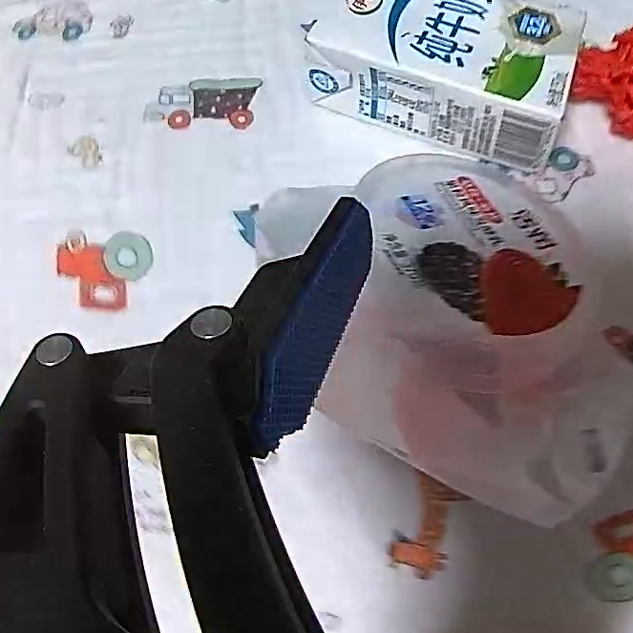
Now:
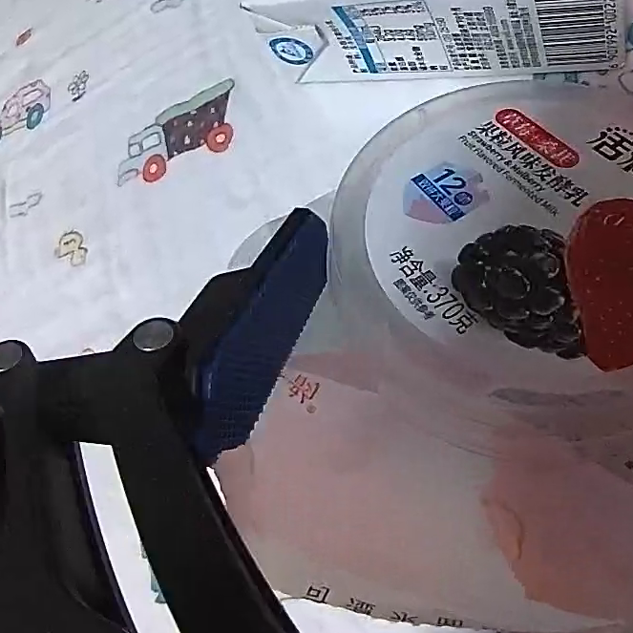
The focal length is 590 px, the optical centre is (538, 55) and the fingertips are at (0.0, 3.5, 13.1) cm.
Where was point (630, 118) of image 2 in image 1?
[538, 208]
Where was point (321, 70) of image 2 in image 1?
[336, 101]
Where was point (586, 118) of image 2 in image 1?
[511, 199]
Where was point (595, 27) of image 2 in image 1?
[532, 143]
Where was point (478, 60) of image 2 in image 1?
[449, 137]
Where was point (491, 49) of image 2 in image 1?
[460, 133]
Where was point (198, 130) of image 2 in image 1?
[224, 106]
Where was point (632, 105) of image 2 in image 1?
[540, 200]
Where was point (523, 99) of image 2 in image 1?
[473, 173]
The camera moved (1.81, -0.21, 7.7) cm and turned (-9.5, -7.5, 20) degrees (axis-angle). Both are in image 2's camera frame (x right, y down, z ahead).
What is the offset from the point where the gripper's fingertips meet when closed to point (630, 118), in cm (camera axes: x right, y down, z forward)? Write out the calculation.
Match in image 1: (538, 208)
Lens distortion: too large to triangulate
Depth ≈ 13.9 cm
Right of the camera = (x - centre x) · depth / focal length = (630 - 538) · 13.9 / 590 = 2.2 cm
Down from the camera = (y - centre y) · depth / focal length = (118 - 55) · 13.9 / 590 = 1.5 cm
Offset = (right, down, depth) - fingertips = (2.2, 1.5, 13.9) - (0.0, 3.5, 13.1) = (2.2, -2.0, 0.8) cm
Would the fingertips close on that exact spot? maybe
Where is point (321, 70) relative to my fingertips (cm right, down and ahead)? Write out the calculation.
Match in image 1: (336, 101)
Lens distortion: small
With the camera's turn undone = (336, 101) rotated by (9.5, 7.5, -20) degrees = (429, 56)
Parallax in x = 429 - 321 = 108 px
Pixels from centre = 429 - 538 = -109 px
Depth = (focal length · move right - pixels from centre · move ahead) / parallax = (590 · 1.81 - (-109) · 7.7) / 108 = (1067.9 - (-839.3)) / 108 = 1907.2 / 108 = 17.7 cm
Right of the camera ≈ -6.8 cm
Down from the camera ≈ 0.5 cm
Offset = (right, down, depth) - fingertips = (-6.8, 0.5, 17.7) - (0.0, 3.5, 13.1) = (-6.8, -3.0, 4.6) cm
Would the fingertips close on that exact spot? no
